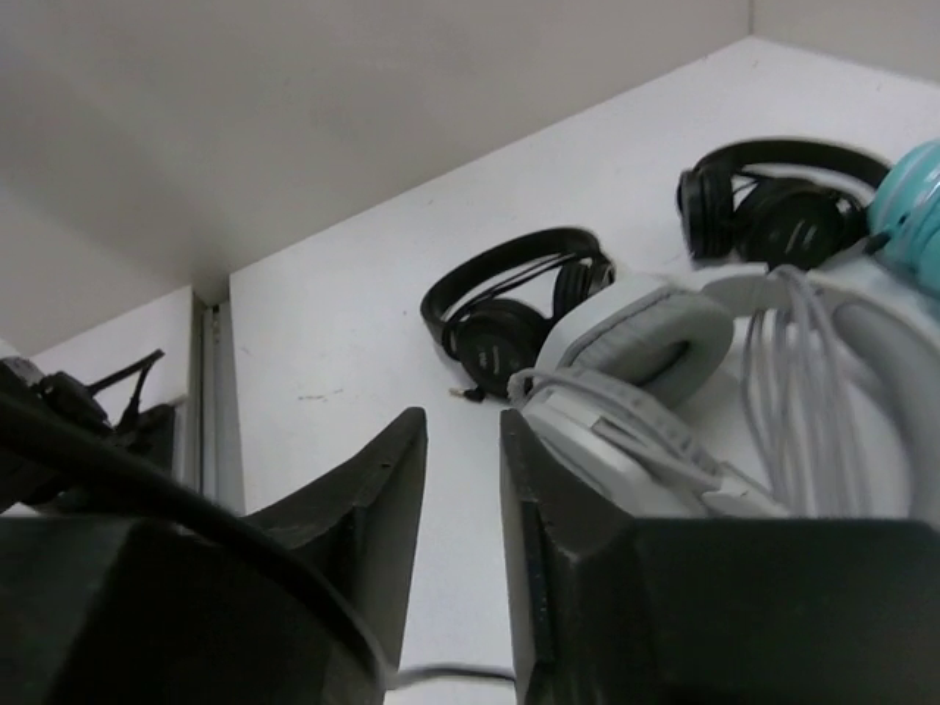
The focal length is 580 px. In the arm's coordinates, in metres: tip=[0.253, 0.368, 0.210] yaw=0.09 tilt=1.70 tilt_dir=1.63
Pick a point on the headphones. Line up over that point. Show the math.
Headphones: pixel (494, 337)
Spot straight below the gripper: (578, 676)
Error right in the picture ≈ -0.024 m
Error up in the picture ≈ 0.185 m
Picture right, in the arm's axes = (cos(yaw), sin(yaw)) = (cos(0.09), sin(0.09)) = (0.996, 0.090)
Picture up, in the arm's axes = (-sin(yaw), cos(yaw)) = (-0.090, 0.996)
Move = error right × picture right + error up × picture up = -0.024 × (0.996, 0.090) + 0.185 × (-0.090, 0.996) = (-0.041, 0.182) m
Target = tip + move = (0.253, 0.368) + (-0.041, 0.182) = (0.212, 0.550) m
Length of the move = √((-0.041)² + 0.182²) = 0.187 m
Already lined up (within 0.02 m)? 0.187 ≥ 0.02, so no
